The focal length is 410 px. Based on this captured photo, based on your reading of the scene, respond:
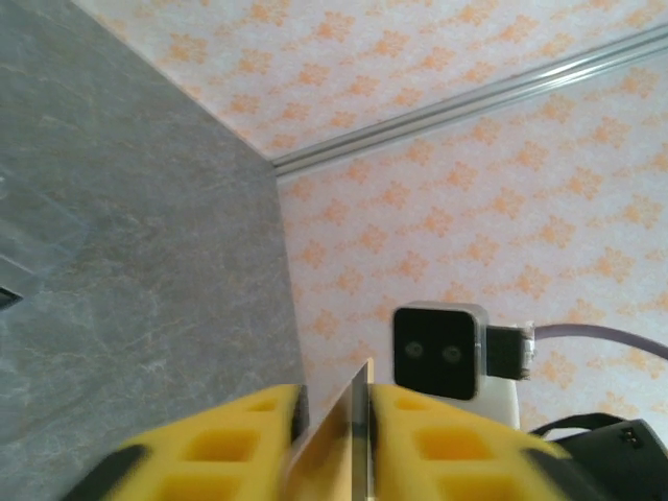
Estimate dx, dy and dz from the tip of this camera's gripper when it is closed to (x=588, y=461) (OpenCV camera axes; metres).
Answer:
(0.127, 0.069, 0.107)

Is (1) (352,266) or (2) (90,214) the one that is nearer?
(2) (90,214)

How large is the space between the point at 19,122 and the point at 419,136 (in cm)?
64.1

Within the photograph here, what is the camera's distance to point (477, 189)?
2.417 feet

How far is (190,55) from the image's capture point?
0.552m

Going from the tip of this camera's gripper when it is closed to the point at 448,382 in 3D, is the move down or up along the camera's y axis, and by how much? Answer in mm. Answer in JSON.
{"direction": "down", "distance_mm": 24}

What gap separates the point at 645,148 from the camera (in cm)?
65.6

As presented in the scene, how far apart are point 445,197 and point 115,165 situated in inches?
21.58

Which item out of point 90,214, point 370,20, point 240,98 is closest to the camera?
point 90,214

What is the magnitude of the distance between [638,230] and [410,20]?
0.475 m

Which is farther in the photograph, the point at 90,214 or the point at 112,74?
the point at 112,74

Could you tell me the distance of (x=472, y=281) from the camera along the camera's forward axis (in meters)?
0.708

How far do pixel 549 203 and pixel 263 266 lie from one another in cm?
49.2

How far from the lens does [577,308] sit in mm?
644

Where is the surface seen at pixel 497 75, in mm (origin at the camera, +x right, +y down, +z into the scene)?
(295, -308, 713)

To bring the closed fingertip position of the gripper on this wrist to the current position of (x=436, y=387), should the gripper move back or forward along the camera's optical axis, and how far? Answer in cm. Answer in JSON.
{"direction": "forward", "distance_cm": 9.3}

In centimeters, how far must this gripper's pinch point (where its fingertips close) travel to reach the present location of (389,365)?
66.2

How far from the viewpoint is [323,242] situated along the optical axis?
822mm

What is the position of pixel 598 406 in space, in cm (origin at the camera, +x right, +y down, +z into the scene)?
(40.0, 23.0, 60.3)

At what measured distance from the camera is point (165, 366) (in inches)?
16.34

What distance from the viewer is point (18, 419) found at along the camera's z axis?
27.7cm

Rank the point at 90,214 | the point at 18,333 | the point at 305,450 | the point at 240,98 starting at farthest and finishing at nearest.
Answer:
the point at 240,98, the point at 90,214, the point at 18,333, the point at 305,450

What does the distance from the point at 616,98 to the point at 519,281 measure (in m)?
0.348

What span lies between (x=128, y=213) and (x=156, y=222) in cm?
3.8

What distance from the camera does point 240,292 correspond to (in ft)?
1.924

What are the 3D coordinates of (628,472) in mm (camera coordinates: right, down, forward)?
(141, 104, 191)

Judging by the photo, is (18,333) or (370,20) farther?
(370,20)
